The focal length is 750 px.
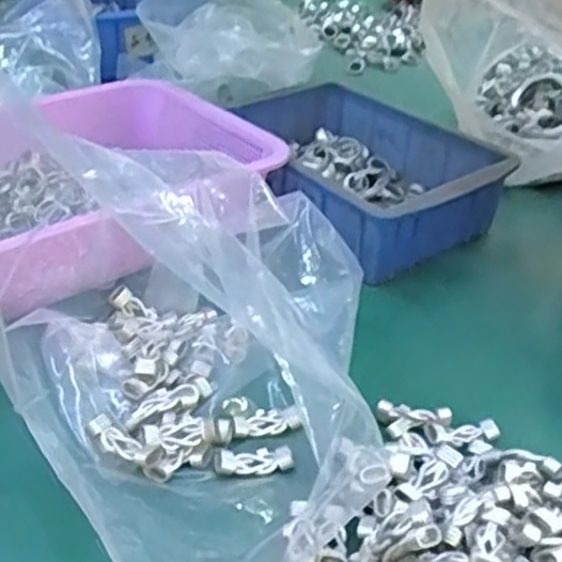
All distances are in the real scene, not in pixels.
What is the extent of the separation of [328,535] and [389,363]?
161mm

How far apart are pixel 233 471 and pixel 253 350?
99mm

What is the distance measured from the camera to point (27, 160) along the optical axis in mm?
643

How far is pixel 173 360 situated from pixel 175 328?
3.6 centimetres

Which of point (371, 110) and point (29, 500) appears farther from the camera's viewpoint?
point (371, 110)

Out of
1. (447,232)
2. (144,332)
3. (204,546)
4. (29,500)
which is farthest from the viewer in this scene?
(447,232)

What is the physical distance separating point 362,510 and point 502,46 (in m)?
0.602

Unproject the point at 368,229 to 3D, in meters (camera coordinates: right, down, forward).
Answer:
(0.067, -0.040, 0.575)

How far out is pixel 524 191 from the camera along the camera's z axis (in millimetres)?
741

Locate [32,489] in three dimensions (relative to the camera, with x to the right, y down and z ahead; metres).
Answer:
(-0.137, 0.115, 0.405)

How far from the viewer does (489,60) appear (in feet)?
2.689

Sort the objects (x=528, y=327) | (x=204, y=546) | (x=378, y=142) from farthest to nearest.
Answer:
1. (x=378, y=142)
2. (x=528, y=327)
3. (x=204, y=546)

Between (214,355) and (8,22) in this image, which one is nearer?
(214,355)

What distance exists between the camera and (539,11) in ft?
2.080

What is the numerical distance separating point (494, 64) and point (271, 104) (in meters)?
0.260

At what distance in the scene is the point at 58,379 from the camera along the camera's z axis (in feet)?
1.444

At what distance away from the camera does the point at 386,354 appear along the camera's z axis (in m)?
0.525

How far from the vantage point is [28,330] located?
45.5 centimetres

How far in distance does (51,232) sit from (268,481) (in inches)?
8.29

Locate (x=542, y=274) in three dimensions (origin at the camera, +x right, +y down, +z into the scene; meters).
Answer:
(0.222, -0.006, 0.640)

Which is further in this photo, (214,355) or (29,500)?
(214,355)

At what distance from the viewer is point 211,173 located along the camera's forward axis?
16.39 inches

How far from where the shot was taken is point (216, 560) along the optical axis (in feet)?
1.119
